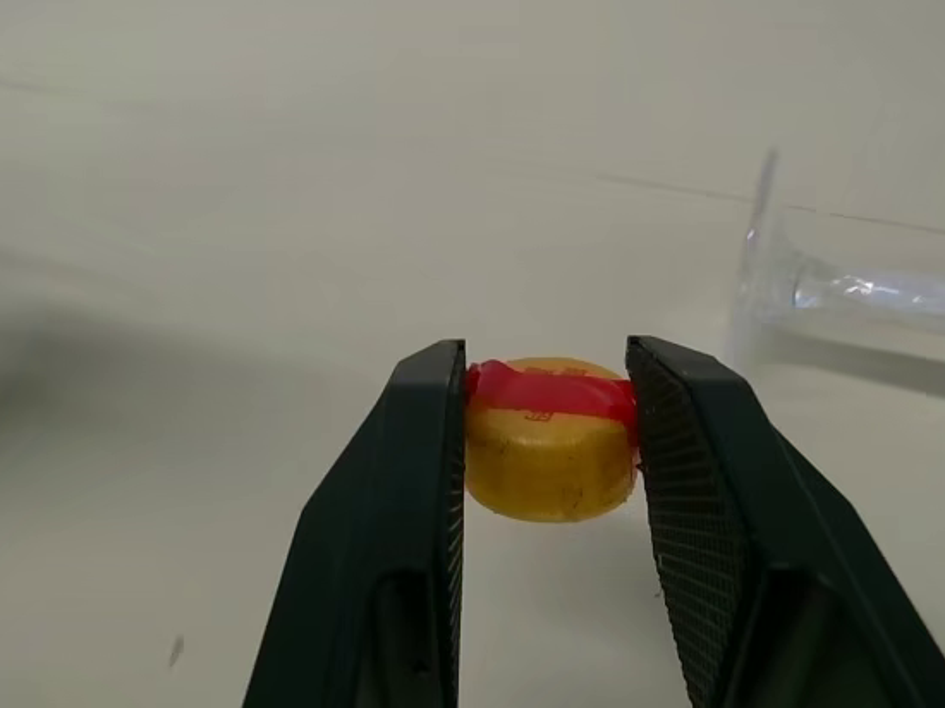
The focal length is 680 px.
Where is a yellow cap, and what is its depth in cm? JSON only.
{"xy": [550, 437], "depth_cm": 8.7}
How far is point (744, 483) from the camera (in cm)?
6.4
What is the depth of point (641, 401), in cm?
9.0
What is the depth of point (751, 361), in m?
0.220
